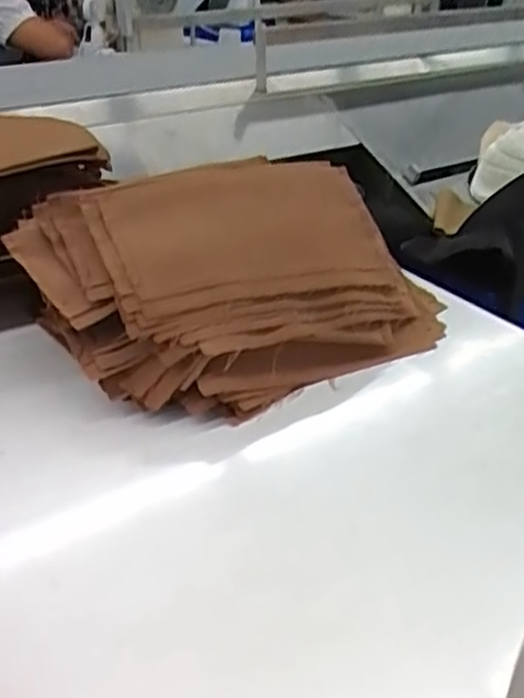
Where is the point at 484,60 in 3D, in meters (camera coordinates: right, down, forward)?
(0.422, -0.549, 1.381)

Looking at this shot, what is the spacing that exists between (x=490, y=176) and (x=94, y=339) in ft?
2.495

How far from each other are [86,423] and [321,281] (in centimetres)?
19.3

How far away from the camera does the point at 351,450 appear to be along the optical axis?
1.602ft

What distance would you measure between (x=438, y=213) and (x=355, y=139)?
0.180 meters

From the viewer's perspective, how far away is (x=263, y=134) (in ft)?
3.454

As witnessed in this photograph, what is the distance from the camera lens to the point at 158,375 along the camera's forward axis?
45.6 cm

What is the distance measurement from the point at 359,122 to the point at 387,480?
77.7 cm

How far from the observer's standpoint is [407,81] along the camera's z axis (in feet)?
4.127

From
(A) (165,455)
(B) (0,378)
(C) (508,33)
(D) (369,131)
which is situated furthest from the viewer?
(C) (508,33)

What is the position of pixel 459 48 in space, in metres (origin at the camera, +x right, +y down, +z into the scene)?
(0.364, -0.555, 1.338)

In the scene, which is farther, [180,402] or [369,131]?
[369,131]

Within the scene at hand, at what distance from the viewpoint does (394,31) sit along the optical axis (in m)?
1.253

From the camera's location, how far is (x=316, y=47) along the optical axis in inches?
45.80

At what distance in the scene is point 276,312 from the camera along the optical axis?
0.484m

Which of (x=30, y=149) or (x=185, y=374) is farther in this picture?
(x=30, y=149)

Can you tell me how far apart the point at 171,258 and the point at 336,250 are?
0.124 m

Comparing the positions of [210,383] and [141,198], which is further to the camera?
[141,198]

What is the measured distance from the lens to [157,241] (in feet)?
1.597

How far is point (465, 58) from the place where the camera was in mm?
1337

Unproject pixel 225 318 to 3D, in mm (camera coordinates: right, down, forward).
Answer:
(-24, -20, 461)

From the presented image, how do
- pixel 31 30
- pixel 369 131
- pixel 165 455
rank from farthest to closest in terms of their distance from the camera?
pixel 31 30, pixel 369 131, pixel 165 455

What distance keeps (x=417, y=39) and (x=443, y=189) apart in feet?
1.182
